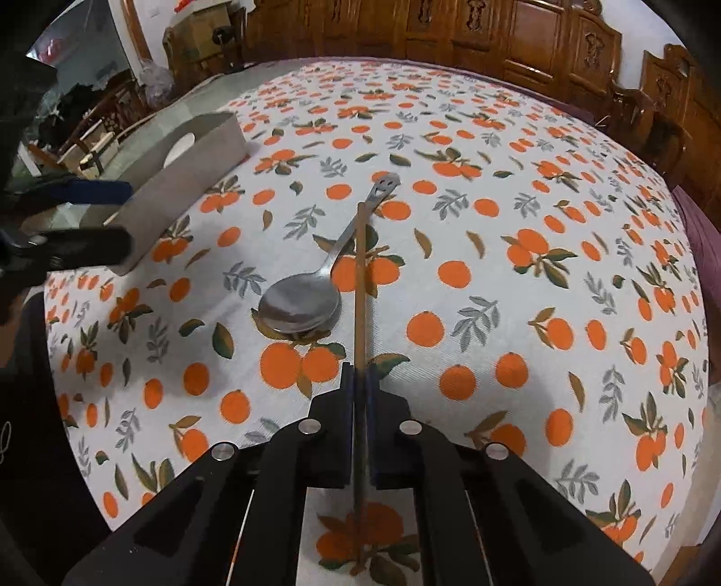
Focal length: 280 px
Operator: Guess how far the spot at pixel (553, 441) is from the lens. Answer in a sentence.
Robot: The z-distance from the camera to the spot at pixel (553, 441) is 10.8 cm.
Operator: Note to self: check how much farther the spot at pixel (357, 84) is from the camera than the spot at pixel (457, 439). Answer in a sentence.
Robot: How much farther the spot at pixel (357, 84) is than the spot at pixel (457, 439) from the camera: 24.6 cm.
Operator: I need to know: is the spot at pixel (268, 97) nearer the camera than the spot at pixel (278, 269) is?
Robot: Nope.
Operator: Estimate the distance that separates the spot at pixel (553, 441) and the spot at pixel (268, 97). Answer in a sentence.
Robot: A straight line from the spot at pixel (553, 441) to the spot at pixel (268, 97) would be 59.8 cm long.
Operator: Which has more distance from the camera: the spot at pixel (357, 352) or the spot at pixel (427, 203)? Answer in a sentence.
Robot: Seen from the camera, of the spot at pixel (427, 203) and the spot at pixel (357, 352) the further one is the spot at pixel (427, 203).
